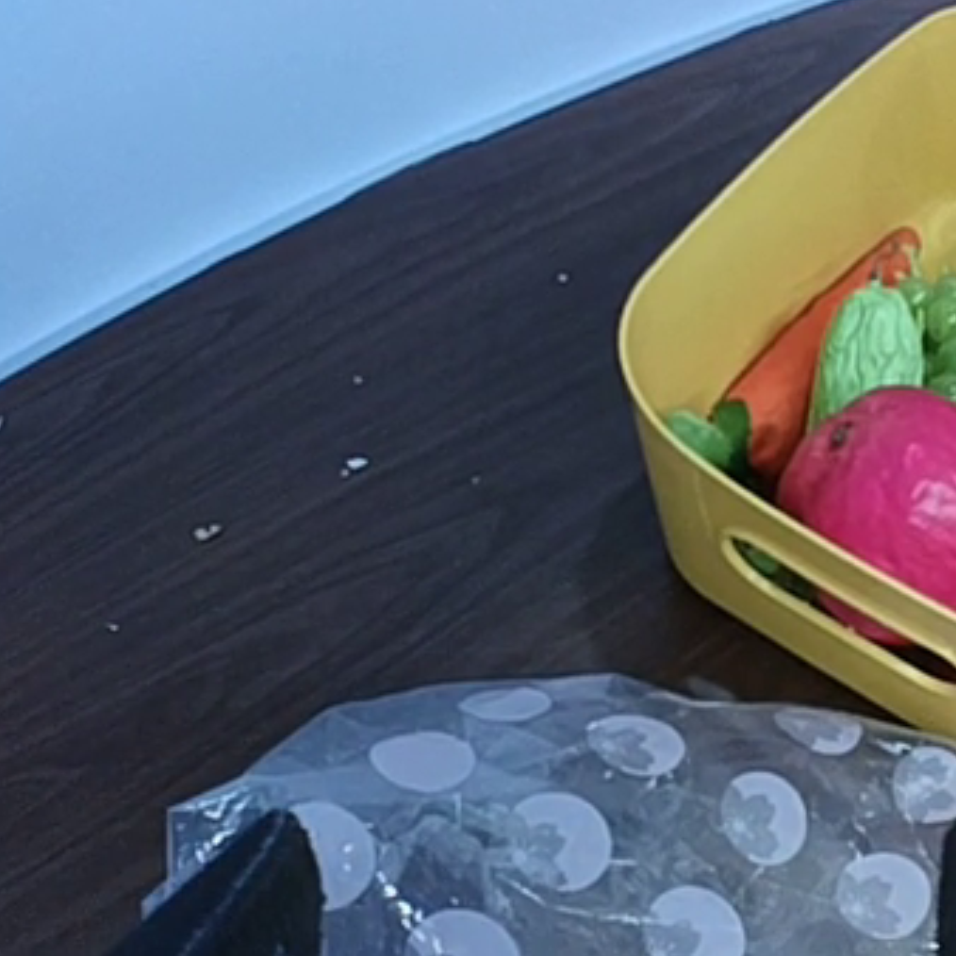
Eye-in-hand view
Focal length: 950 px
(1) If the carrot were moved to exactly where the pink fruit at (912, 493) is, would it look bigger in the photo?
Solution: yes
(2) Measuring sideways from the carrot, which edge of the frame, right or left, could a ruler reach in the shortest distance?
Solution: right
(3) Sorting objects by depth in ascending order, with depth measured from the camera, which comes first, the carrot or the pink fruit at (912, 493)?
Solution: the pink fruit
